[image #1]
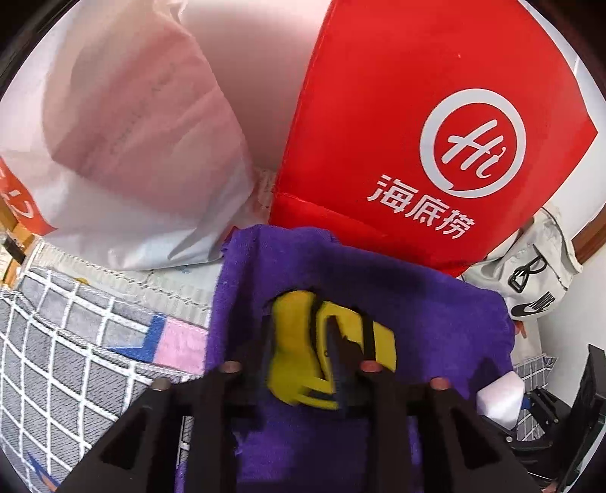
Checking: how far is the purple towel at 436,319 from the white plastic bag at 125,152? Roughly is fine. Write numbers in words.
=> Twenty-eight centimetres
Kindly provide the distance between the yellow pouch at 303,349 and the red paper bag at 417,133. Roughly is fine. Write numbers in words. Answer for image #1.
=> Fifteen centimetres
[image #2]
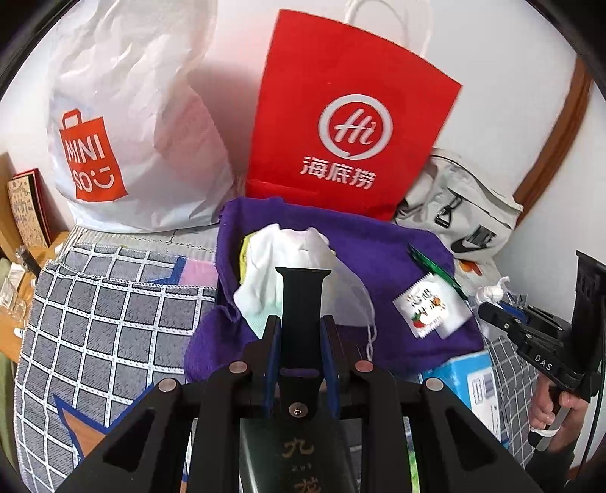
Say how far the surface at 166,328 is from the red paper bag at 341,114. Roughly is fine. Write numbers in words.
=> Twenty-nine centimetres
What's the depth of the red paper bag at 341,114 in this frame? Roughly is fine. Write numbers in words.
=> Twenty-one centimetres
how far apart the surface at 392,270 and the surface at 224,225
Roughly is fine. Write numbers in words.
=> Twenty-three centimetres
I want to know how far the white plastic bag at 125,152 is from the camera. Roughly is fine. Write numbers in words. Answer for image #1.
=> Seven centimetres
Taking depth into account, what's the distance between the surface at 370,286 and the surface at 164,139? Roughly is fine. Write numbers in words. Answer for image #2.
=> Twenty-eight centimetres
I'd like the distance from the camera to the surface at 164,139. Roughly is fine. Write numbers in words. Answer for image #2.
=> Fifteen centimetres
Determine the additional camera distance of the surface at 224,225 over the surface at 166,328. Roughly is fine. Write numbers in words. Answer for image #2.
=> Five centimetres
